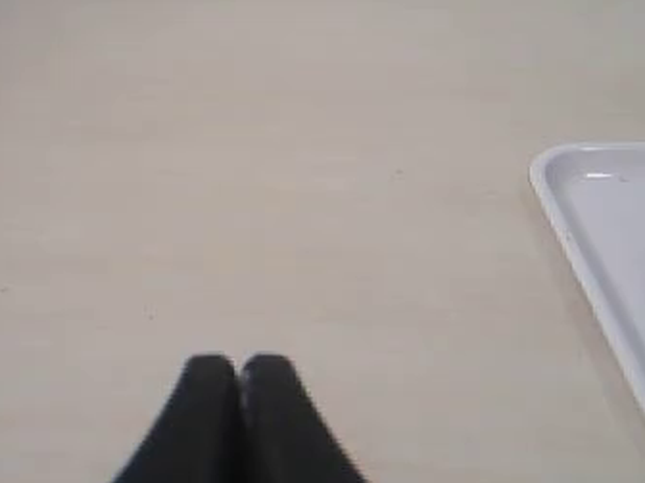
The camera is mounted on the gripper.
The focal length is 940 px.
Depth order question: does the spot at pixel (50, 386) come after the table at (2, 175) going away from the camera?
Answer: no
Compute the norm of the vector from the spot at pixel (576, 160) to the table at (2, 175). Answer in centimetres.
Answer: 27.7 cm
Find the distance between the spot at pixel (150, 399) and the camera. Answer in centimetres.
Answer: 34.2 cm
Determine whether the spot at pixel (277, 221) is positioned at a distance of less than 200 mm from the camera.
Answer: no
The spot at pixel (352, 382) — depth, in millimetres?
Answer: 353 mm
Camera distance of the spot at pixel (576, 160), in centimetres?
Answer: 46.7 cm
